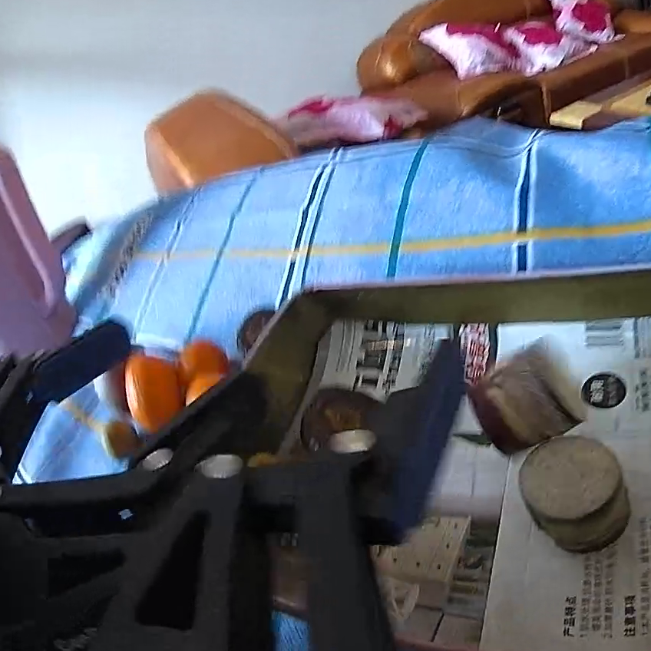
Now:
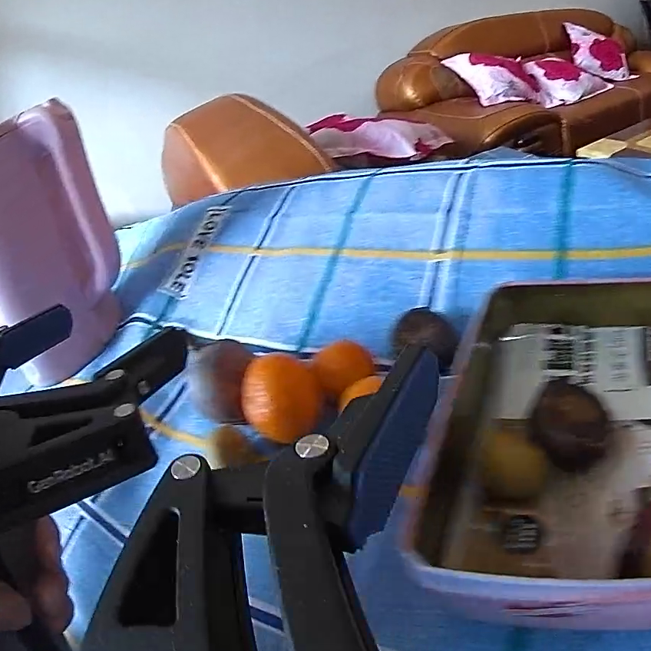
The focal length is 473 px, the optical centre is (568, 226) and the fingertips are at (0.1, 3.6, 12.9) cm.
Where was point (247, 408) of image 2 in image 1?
[128, 403]
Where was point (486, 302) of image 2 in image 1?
[287, 306]
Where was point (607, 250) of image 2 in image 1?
[440, 241]
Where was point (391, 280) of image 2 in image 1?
[256, 279]
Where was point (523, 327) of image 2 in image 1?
[344, 326]
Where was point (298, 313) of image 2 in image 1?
[187, 314]
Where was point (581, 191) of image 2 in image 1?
[425, 178]
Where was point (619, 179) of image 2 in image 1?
[466, 161]
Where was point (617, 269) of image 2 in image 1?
[447, 262]
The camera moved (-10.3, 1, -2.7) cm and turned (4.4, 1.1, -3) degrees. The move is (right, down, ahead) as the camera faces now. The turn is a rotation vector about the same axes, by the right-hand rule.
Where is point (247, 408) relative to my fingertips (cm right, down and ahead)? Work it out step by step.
Match in image 1: (128, 403)
Lens distortion: too large to triangulate
Depth: about 18.1 cm
Right of the camera: about -15.9 cm
Down from the camera: about 9.0 cm
Offset = (right, down, depth) - fingertips = (-15.9, 9.0, 18.1) - (0.1, 3.6, 12.9) = (-16.0, 5.4, 5.2) cm
Between the fingers? no
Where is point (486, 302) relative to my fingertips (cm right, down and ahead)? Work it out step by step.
Match in image 1: (287, 306)
Lens distortion: too large to triangulate
Depth: about 21.8 cm
Right of the camera: about -3.9 cm
Down from the camera: about 3.6 cm
Offset = (right, down, depth) - fingertips = (-3.9, 3.6, 21.8) - (0.1, 3.6, 12.9) = (-4.0, 0.0, 8.9) cm
Between the fingers? no
